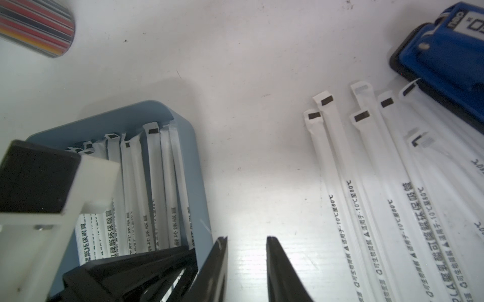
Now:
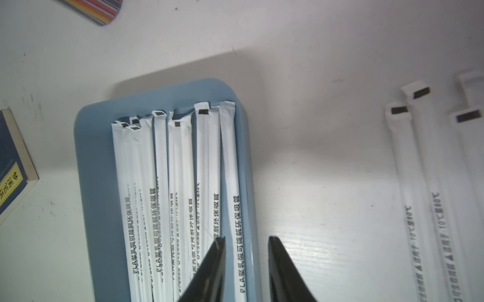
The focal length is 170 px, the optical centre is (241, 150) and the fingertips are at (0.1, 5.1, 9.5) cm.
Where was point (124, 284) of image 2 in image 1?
out of view
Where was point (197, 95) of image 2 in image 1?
[146, 116]
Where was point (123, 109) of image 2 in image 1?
[77, 135]
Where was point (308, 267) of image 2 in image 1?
[261, 266]
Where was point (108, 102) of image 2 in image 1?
[58, 129]
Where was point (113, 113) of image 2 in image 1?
[67, 140]
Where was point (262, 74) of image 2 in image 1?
[204, 93]
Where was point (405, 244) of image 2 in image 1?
[334, 228]
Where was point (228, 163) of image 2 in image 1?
[180, 177]
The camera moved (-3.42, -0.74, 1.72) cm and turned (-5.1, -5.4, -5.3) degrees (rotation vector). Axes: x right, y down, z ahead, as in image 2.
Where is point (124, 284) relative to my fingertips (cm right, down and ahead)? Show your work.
In image 1: out of view, so can't triangulate
Depth by eye ≈ 20.8 cm
Right of the camera ≈ -14.4 cm
Down from the camera ≈ 15.4 cm
From the fingertips = (right, down, depth) − fingertips = (-14.4, 15.4, 20.8) − (0.1, 5.1, 9.5) = (-14.5, 10.3, 11.3) cm
Would the fingertips close on that exact spot? no
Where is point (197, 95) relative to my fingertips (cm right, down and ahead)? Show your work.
In image 1: (146, 116)
Lens distortion: small
Without the rotation = (146, 116) rotated by (5.1, 5.4, 5.3) degrees = (168, 94)
Shift in x = 168 − 197 = -29 px
Pixels from centre = 168 − 241 = -73 px
Depth = (focal length × move right − pixels from centre × move ahead) ÷ shift = (170 × (-3.42) − (-73) × 1.72) ÷ (-29) = (-581.4 − (-125.56)) ÷ (-29) = -455.84 ÷ (-29) = 15.7 cm
Right of the camera ≈ -4.1 cm
Down from the camera ≈ -4.8 cm
From the fingertips = (right, down, depth) − fingertips = (-4.1, -4.8, 15.7) − (0.1, 5.1, 9.5) = (-4.2, -9.9, 6.2) cm
Would the fingertips close on that exact spot? no
